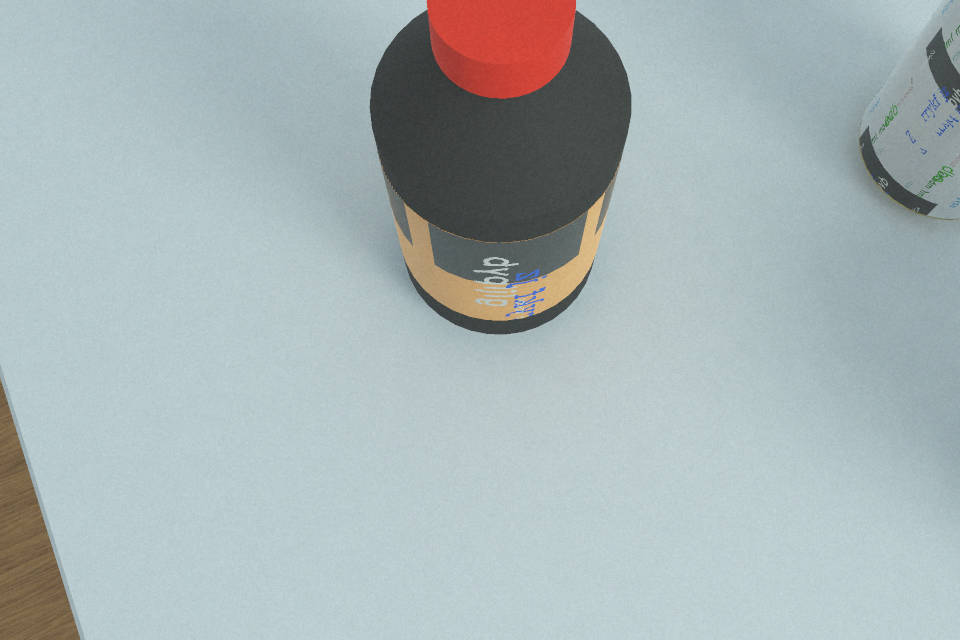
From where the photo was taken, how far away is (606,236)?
32.1 centimetres

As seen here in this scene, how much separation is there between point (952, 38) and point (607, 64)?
0.332 ft

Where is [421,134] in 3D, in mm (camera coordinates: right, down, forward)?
(-13, -41, 220)

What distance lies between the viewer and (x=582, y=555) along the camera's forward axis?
29.1 centimetres

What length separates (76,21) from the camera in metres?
0.349

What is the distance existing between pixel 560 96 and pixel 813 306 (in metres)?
0.141

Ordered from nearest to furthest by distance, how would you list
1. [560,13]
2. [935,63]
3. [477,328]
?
[560,13]
[935,63]
[477,328]

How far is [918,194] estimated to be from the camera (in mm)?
308

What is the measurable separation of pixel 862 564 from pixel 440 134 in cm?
18.0

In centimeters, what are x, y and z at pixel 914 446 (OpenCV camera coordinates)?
(13.2, 3.8, 29.9)

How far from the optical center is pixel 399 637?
28.5cm

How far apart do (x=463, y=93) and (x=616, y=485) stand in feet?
0.456

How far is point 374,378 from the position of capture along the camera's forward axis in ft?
1.011

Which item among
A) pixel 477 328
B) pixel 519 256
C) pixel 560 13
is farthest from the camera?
pixel 477 328

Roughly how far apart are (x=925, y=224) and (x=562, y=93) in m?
0.168

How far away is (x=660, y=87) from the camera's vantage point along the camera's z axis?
33.8 centimetres

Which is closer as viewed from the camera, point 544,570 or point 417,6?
point 544,570

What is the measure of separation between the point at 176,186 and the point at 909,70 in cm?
23.2

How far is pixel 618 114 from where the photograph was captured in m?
0.229

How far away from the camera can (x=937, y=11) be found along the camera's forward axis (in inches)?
10.74

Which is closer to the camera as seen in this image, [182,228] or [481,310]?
[481,310]

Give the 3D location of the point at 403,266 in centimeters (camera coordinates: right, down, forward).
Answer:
(-2.5, -1.7, 31.9)

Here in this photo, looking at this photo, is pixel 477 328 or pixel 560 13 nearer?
pixel 560 13
